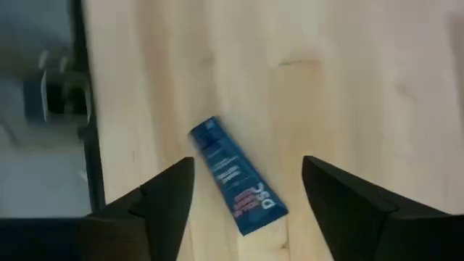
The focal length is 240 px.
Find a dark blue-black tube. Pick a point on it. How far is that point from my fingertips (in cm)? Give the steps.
Where the fingertips would meet: pixel (253, 171), depth ≈ 10.9 cm
Dark blue-black tube: pixel (235, 184), depth ≈ 19.4 cm
Ahead = object depth − fingertip depth = 19.4 − 10.9 = 8.5 cm
Right of the fingertips ≈ -0.6 cm
Down from the fingertips ≈ 2.5 cm
Total distance = √(ahead² + right² + down²) = √(8.5² + (-0.6)² + 2.5²) = 8.9 cm
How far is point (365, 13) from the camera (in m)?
0.181
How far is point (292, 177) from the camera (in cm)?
19.8
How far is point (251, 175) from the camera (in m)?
0.192
